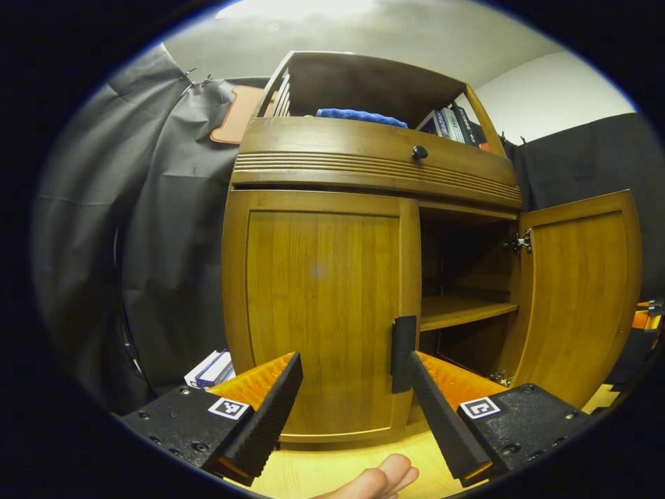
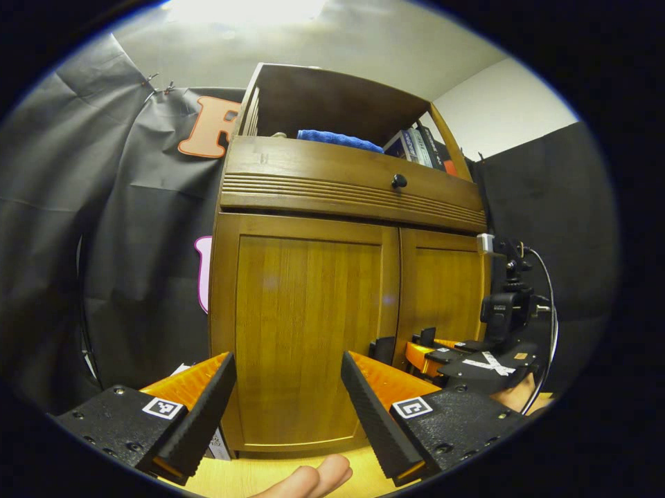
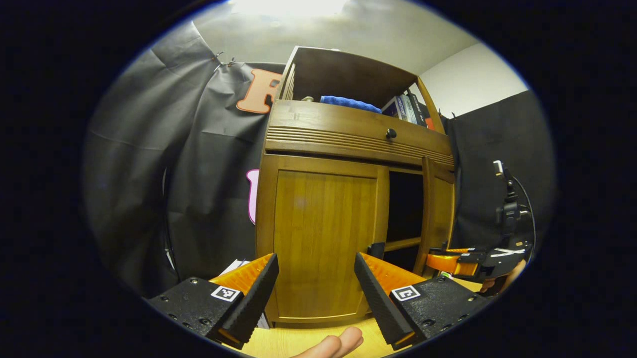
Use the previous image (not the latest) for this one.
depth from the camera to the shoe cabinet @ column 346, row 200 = 30.8 centimeters
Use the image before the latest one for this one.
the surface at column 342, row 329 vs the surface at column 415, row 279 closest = the surface at column 342, row 329
